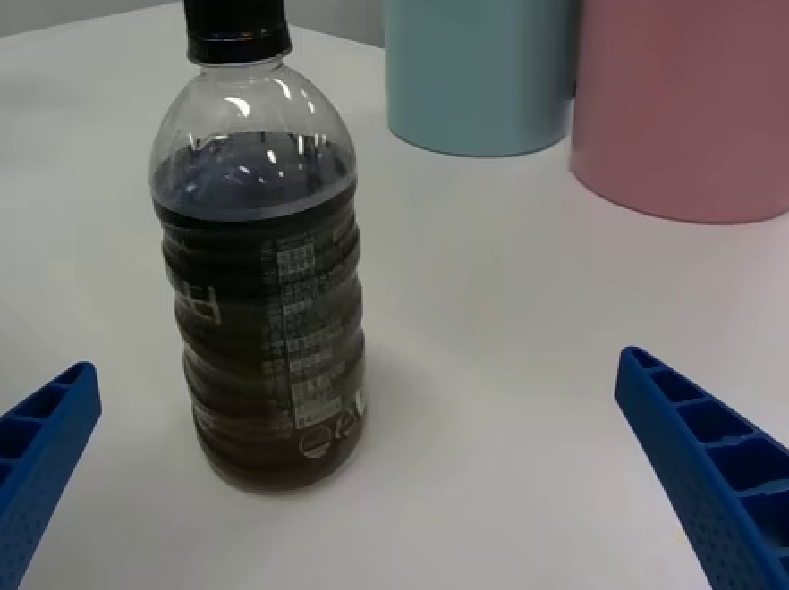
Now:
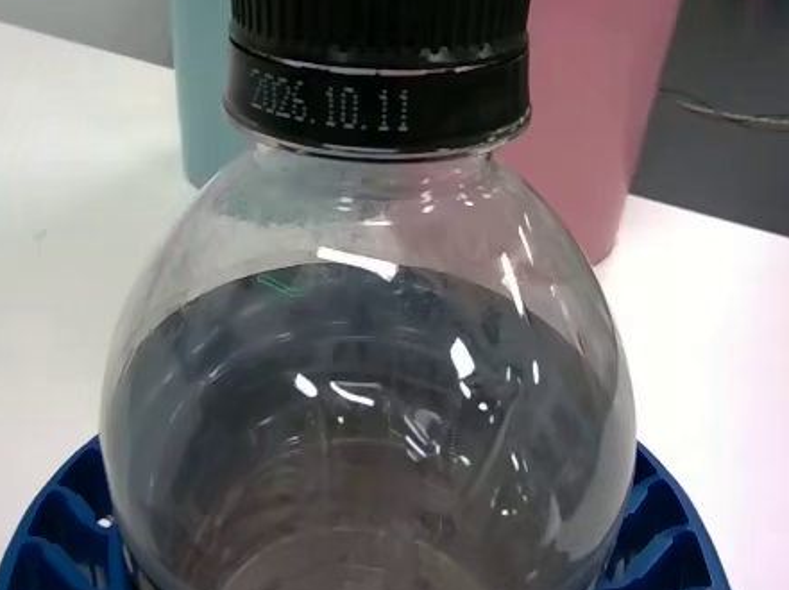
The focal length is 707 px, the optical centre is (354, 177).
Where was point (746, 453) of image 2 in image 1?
out of view
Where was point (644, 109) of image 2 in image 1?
out of view
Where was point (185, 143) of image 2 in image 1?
[391, 100]
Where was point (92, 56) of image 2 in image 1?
[315, 39]
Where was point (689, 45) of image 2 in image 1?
out of view
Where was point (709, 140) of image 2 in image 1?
out of view
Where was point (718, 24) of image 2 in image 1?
out of view
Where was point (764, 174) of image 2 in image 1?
out of view
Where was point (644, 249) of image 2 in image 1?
out of view
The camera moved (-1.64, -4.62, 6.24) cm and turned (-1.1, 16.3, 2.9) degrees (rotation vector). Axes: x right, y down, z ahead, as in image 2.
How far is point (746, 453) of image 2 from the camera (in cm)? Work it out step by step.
Same point in image 1: out of view, so can't triangulate
Depth by eye ~ 30.0 cm
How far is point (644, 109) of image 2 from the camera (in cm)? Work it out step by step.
Same point in image 1: out of view, so can't triangulate
Depth by eye ~ 38.8 cm
